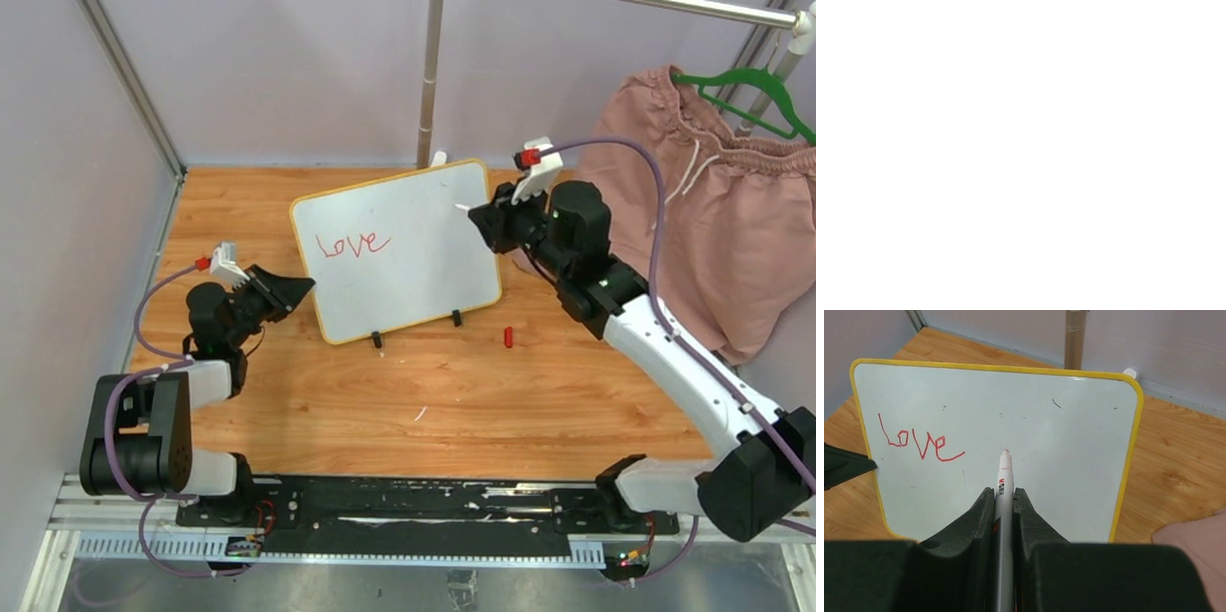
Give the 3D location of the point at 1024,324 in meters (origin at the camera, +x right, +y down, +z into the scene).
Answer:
(-0.001, -0.299, 0.589)

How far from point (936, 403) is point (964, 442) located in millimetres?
56

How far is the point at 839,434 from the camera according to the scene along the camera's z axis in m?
0.613

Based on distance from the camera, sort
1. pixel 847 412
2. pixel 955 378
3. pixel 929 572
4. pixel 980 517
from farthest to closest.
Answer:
pixel 847 412, pixel 955 378, pixel 980 517, pixel 929 572

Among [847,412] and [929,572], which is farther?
[847,412]

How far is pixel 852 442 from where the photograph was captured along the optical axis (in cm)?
59.2

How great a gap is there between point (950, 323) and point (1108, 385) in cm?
62.0

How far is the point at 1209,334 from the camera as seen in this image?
0.418 m

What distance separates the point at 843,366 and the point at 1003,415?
0.602m

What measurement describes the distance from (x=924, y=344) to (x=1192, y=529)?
744mm

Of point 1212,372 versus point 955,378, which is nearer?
point 955,378

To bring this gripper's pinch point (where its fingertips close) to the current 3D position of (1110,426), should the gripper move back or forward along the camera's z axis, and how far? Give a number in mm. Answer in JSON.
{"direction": "forward", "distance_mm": 118}

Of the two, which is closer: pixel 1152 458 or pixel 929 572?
pixel 929 572

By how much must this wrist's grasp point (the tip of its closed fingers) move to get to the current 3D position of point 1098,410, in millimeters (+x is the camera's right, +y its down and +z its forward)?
(82, -68, 116)

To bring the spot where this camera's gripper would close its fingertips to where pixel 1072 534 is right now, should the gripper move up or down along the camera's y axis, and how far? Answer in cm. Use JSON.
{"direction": "down", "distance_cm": 7.0}

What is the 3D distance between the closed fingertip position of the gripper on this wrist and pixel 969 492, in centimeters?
21.9

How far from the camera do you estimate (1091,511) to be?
1.017 ft

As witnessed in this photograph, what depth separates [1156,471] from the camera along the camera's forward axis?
456mm

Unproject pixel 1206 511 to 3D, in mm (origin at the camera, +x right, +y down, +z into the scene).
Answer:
(274, 76, 413)

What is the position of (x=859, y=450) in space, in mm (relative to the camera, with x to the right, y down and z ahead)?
(-361, -23, 576)

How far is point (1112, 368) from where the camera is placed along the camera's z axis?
0.567m

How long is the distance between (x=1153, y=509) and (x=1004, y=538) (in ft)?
1.269

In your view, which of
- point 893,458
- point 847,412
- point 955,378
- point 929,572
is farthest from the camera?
point 847,412

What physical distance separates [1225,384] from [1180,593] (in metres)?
0.564

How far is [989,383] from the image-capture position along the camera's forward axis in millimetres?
289

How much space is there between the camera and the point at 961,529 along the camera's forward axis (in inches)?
3.45

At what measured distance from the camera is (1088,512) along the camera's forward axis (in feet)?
1.022
